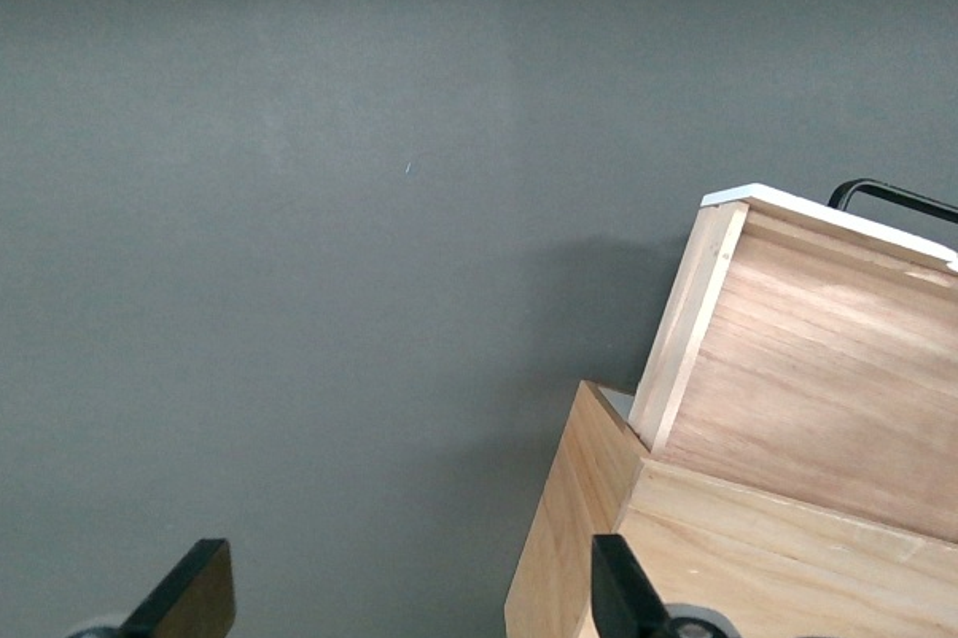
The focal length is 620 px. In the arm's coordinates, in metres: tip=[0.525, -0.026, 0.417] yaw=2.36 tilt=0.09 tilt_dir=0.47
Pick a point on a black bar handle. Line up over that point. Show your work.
Black bar handle: at (871, 186)
Spot straight below the gripper: (455, 331)
Gap right in the image ≈ 0.292 m
Gap up in the image ≈ 0.118 m
Image right, in the arm's axes = (cos(yaw), sin(yaw)) = (cos(2.36), sin(2.36)) = (-0.710, 0.704)
Image up, in the arm's axes = (-sin(yaw), cos(yaw)) = (-0.704, -0.710)
Move = gap right * image right + gap up * image up = 0.292 * (-0.710, 0.704) + 0.118 * (-0.704, -0.710) = (-0.290, 0.122) m
Target = tip + move = (0.525, -0.026) + (-0.290, 0.122) = (0.235, 0.096) m
Length of the move = sqrt((-0.290)^2 + 0.122^2) = 0.315 m
Lined up to begin with (within 0.02 m)? 0.315 >= 0.02, so no
